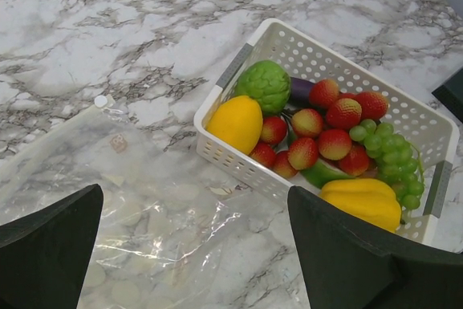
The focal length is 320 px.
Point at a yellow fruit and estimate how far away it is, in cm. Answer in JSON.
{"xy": [235, 123], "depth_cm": 36.7}
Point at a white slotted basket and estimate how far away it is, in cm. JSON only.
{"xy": [306, 60], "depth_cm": 45.0}
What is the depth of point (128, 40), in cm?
48.0
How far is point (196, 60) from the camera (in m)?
0.485
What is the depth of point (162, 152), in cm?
42.1
